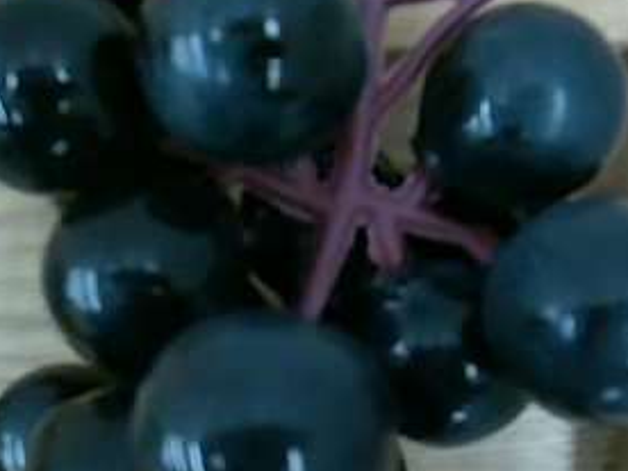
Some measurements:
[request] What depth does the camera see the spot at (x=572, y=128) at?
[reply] 8.7 cm
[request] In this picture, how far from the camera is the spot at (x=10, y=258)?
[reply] 13.1 cm
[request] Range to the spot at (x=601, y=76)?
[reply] 8.8 cm
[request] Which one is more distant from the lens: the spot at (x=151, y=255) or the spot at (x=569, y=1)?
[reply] The spot at (x=569, y=1)
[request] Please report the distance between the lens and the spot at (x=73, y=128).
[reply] 8.3 cm
